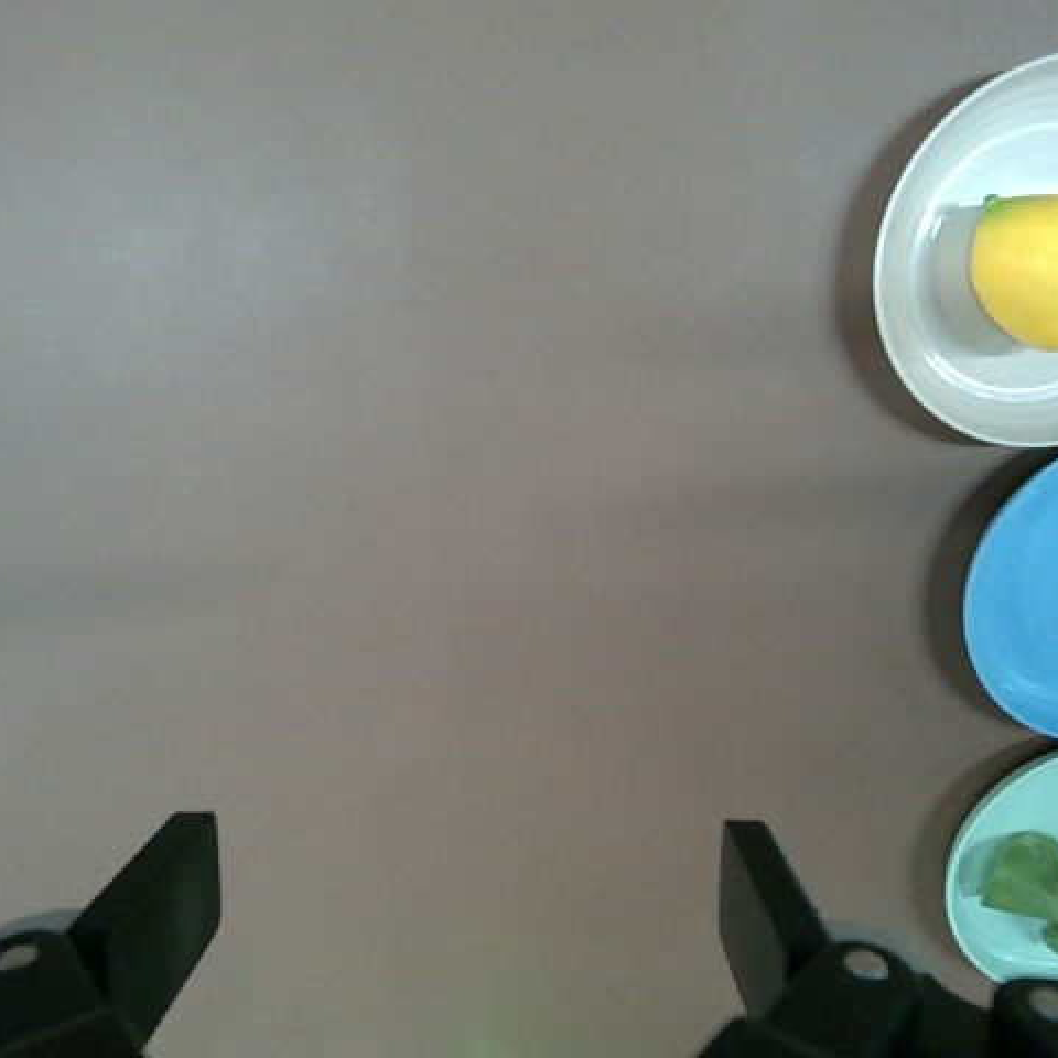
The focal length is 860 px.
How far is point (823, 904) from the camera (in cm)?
58.8
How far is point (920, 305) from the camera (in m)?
0.464
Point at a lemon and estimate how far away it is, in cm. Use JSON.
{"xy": [1054, 270], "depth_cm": 40.9}
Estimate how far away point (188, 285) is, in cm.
46.4
